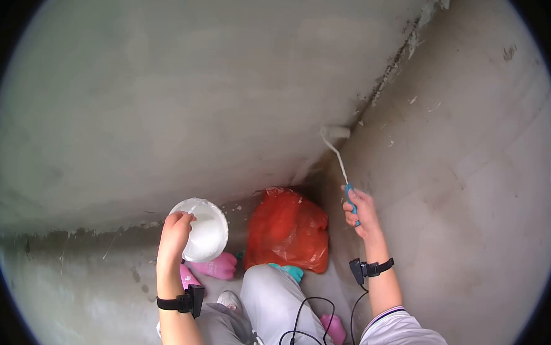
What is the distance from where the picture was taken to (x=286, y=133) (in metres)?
0.533

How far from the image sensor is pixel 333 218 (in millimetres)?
834

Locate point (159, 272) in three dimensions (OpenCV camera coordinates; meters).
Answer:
(-0.205, 0.175, 0.255)

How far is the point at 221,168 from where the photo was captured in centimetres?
62.4

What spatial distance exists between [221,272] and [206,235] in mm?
225

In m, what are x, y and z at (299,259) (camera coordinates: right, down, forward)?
(0.108, 0.385, 0.783)

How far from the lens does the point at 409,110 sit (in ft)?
1.178

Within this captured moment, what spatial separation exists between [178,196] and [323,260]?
70.8 cm

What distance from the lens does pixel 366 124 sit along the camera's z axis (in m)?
0.524

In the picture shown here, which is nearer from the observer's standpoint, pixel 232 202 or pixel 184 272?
pixel 184 272

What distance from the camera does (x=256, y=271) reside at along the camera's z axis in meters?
0.568

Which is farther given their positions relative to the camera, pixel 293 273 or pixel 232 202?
pixel 232 202

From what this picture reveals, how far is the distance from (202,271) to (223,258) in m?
0.116

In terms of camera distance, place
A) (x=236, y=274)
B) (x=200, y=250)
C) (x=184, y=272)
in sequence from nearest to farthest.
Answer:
(x=200, y=250), (x=184, y=272), (x=236, y=274)

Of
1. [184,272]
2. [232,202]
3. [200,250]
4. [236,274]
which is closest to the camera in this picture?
[200,250]

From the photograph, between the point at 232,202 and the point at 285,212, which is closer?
the point at 285,212

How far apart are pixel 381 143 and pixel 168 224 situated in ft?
1.859

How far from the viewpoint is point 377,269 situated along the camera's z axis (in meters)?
0.362

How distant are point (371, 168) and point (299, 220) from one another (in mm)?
413

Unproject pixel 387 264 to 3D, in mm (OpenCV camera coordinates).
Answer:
(270, 220, 360)

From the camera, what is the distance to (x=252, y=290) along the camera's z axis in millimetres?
511

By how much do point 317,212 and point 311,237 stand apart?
0.379ft

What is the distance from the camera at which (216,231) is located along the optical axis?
603 mm
